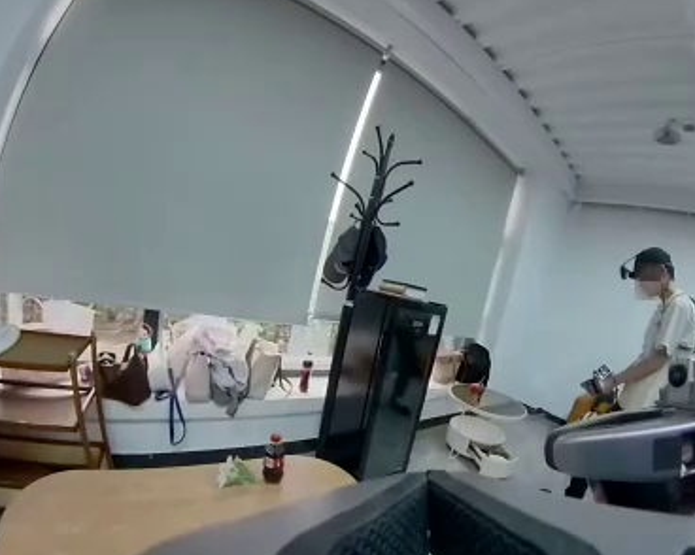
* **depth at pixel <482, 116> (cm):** 205
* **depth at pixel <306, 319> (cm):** 172
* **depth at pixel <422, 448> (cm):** 175
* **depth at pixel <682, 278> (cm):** 167
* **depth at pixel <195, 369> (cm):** 127
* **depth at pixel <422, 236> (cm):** 202
